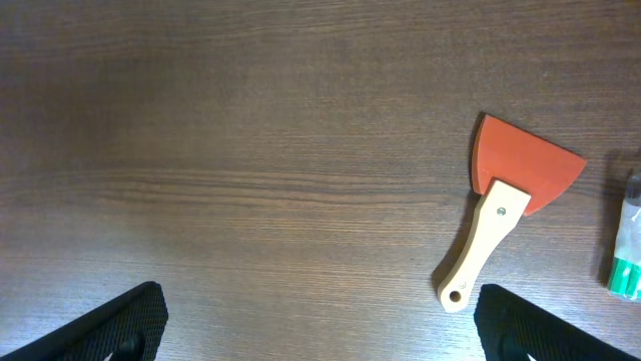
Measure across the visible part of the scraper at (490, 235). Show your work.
True span ≈ 17.9 cm
Endpoints: (456, 311), (536, 136)
Apparent span = √((536 - 456)² + (311 - 136)²) = 192 px
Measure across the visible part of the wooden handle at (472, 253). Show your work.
True span ≈ 12.5 cm
Endpoints: (442, 304), (513, 187)
Apparent span = √((513 - 442)² + (304 - 187)²) = 137 px
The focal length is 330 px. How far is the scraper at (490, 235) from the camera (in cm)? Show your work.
Distance from the camera = focal length · true span / apparent span = 330 · 17.9 / 192 = 30.8 cm
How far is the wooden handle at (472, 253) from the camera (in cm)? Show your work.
Distance from the camera = focal length · true span / apparent span = 330 · 12.5 / 137 = 30.1 cm
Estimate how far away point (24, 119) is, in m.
0.39
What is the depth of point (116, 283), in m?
0.37
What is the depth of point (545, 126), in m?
0.30
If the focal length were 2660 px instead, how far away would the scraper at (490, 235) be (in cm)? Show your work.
Distance from the camera = focal length · true span / apparent span = 2660 · 17.9 / 192 = 248.0 cm
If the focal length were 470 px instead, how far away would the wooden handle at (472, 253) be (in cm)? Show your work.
Distance from the camera = focal length · true span / apparent span = 470 · 12.5 / 137 = 42.9 cm
